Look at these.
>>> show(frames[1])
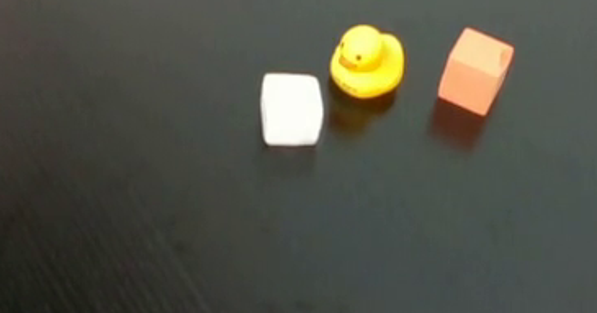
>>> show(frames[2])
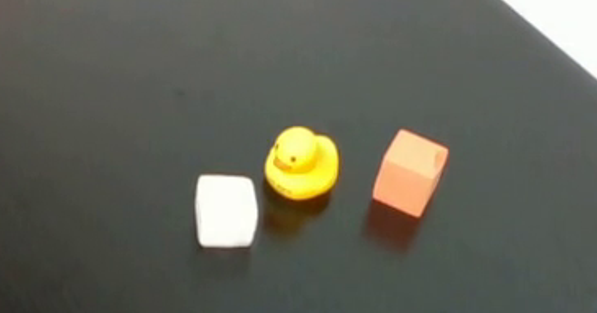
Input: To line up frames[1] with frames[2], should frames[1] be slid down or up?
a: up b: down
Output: b
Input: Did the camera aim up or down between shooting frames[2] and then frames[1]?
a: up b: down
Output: b
